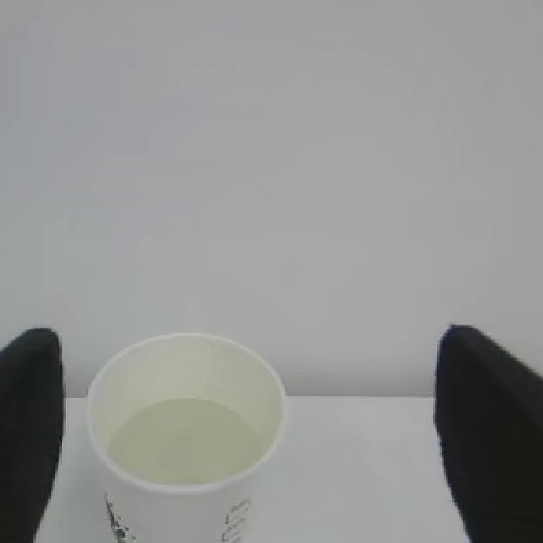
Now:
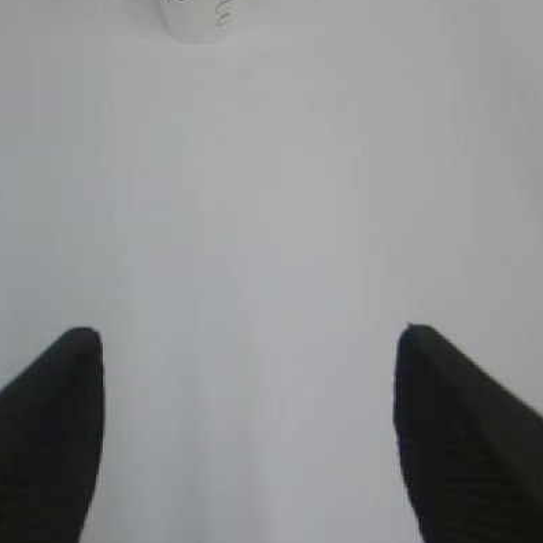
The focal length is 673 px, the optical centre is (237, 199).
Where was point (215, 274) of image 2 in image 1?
out of view
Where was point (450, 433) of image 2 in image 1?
on the gripper
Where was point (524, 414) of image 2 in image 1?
on the gripper
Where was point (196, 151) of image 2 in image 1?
out of view
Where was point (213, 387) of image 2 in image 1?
out of view
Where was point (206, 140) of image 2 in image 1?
out of view
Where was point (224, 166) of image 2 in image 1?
out of view
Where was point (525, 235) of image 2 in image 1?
out of view
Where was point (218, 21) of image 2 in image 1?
out of view
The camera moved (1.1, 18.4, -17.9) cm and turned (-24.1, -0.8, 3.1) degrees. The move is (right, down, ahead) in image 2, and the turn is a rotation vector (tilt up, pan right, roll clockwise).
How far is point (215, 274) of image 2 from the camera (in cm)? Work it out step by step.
Same point in image 1: out of view, so can't triangulate
Depth by eye ≈ 40.5 cm
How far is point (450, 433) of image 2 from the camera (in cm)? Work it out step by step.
Same point in image 1: it moves with the camera, so can't triangulate
Depth by eye ≈ 9.3 cm
